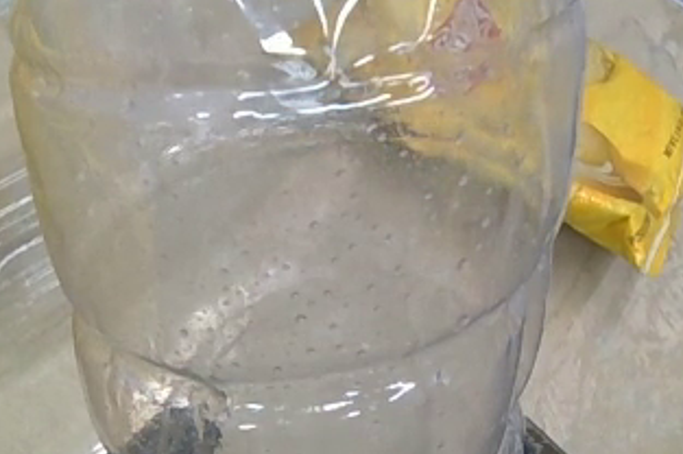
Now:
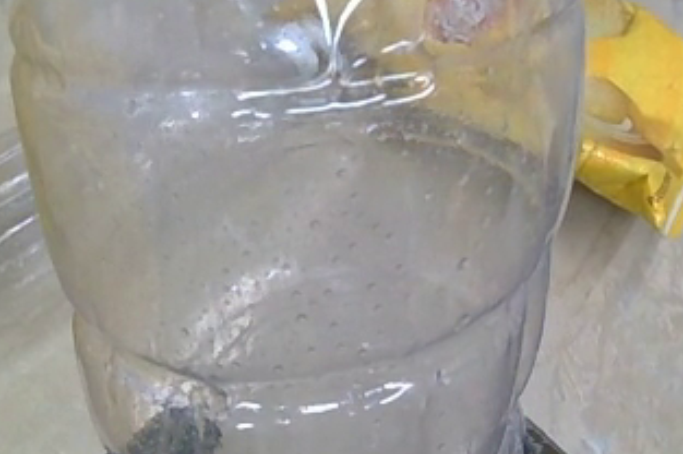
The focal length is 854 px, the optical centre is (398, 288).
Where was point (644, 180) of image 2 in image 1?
[626, 220]
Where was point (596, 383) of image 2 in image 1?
[576, 415]
